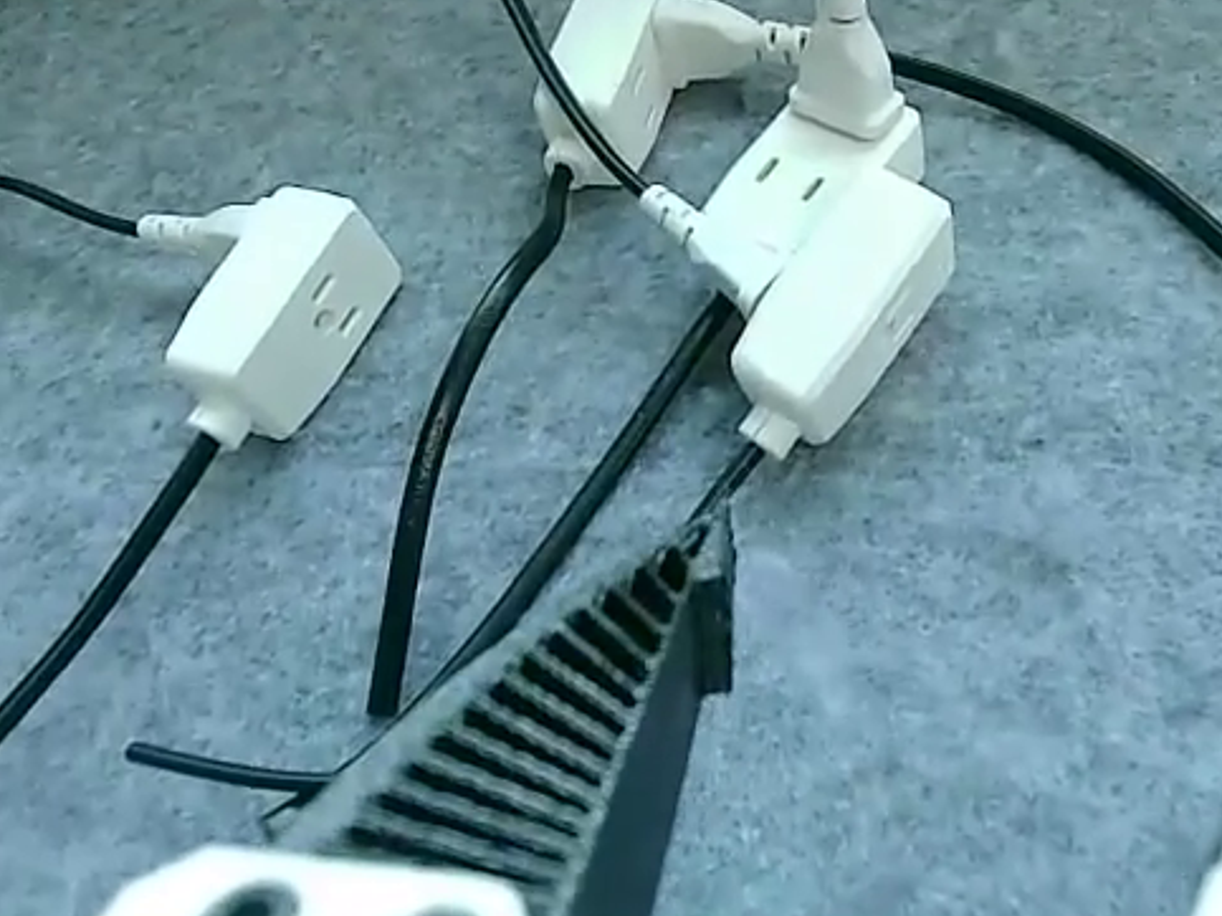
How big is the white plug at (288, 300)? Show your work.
Real size ≈ 5.4 cm
Opposite edges: (204, 431), (351, 203)
Size in the image = √((351 - 204)² + (431 - 203)²) = 271 px
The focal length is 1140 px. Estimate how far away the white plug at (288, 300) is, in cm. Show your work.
Depth = focal length · real size / size in the image = 1140 · 5.4 / 271 = 22.7 cm
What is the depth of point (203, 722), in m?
0.208
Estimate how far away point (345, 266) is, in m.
0.241
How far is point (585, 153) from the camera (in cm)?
25.2
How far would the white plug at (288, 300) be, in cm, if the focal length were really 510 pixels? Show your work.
Depth = focal length · real size / size in the image = 510 · 5.4 / 271 = 10.2 cm
